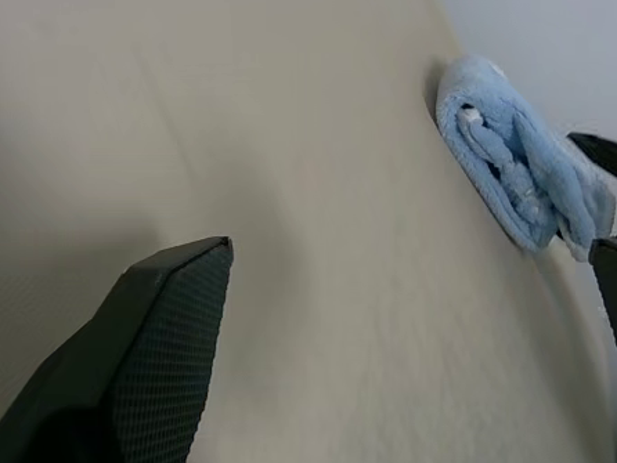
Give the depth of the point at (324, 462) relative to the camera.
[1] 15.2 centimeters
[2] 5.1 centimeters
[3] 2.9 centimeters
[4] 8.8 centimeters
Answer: 1
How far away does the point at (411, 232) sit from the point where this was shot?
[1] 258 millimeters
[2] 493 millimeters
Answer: 1
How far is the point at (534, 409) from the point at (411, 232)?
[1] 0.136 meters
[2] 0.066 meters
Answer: 1
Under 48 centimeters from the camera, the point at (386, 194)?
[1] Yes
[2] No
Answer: 1
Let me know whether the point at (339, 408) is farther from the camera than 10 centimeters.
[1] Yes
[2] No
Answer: 1
